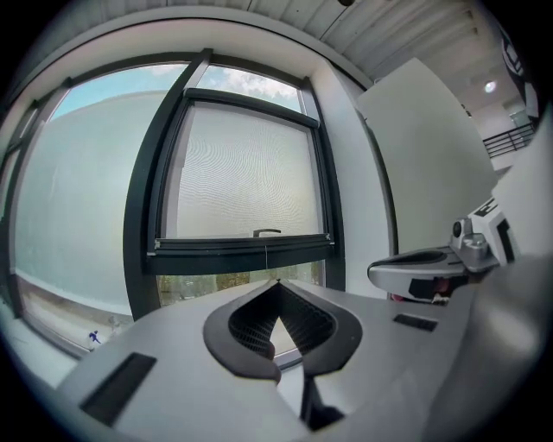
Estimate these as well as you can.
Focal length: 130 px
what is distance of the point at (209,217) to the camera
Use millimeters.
518 millimeters.
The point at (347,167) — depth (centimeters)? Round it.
65 centimeters.
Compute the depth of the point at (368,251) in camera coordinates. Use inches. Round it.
21 inches.
